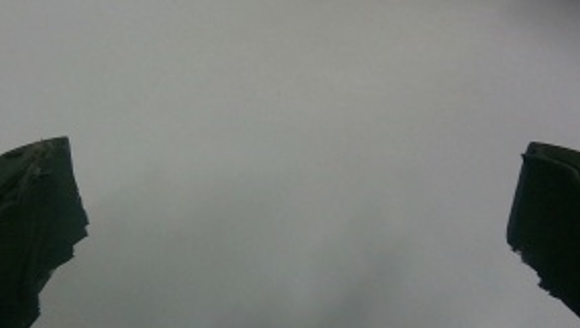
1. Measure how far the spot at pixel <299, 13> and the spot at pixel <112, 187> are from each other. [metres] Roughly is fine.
0.15
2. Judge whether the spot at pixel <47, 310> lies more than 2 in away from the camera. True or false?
True.
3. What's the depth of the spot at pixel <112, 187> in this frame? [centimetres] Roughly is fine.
16
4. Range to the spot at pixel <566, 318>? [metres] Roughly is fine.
0.17
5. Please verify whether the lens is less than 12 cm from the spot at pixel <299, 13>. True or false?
False.
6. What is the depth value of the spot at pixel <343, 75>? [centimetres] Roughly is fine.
22
